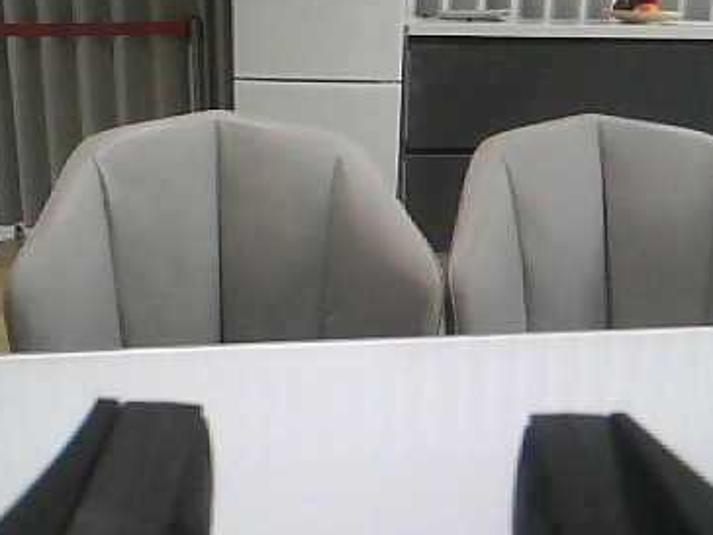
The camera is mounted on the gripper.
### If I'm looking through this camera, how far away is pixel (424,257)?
It's 111.9cm away.

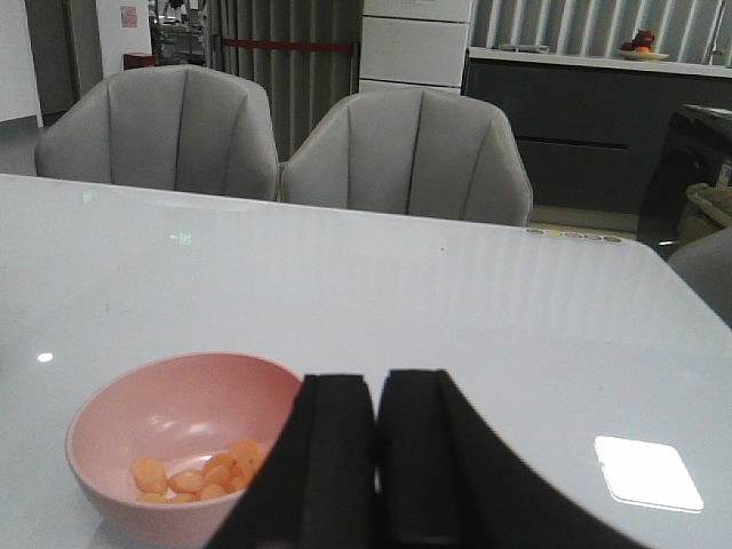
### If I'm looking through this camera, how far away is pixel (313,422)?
It's 9.5cm away.

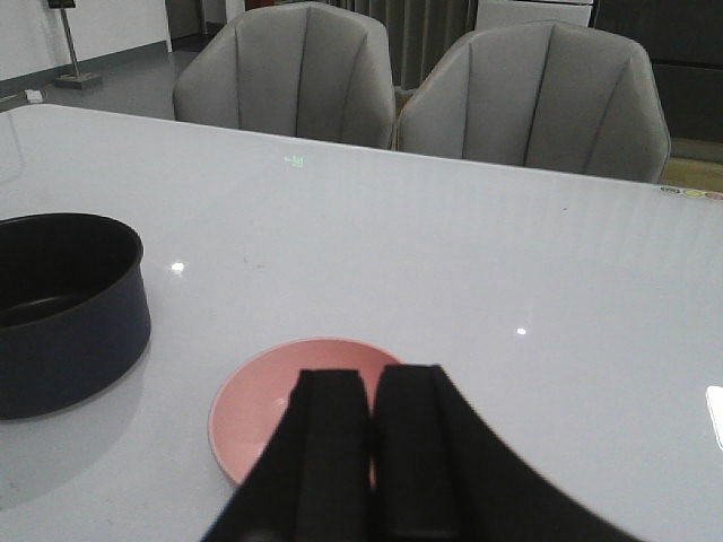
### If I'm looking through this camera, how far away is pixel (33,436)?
It's 39.3cm away.

